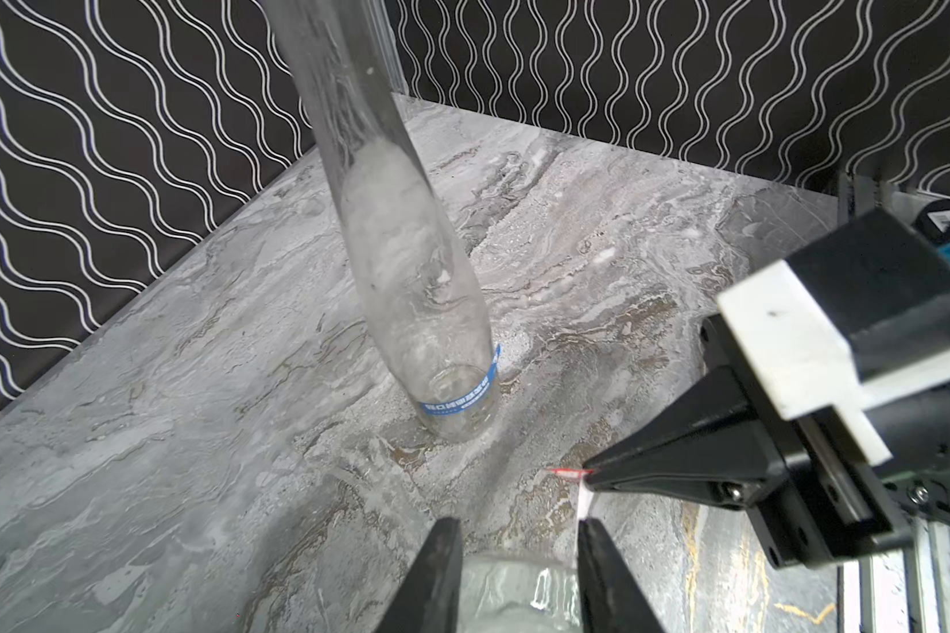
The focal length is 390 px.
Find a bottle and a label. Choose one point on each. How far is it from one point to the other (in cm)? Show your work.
Bottle: pixel (424, 307), depth ≈ 20.5 cm
Label: pixel (450, 407), depth ≈ 27.1 cm
Difference across the image ≈ 6.3 cm
Depth difference = 27.1 - 20.5 = 6.6 cm
Distance = sqrt(difference across the image^2 + depth difference^2) = sqrt(6.3^2 + 6.6^2) = 9.1 cm
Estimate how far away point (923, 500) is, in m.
0.289
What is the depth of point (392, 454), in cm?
33.5
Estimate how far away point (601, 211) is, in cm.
48.8
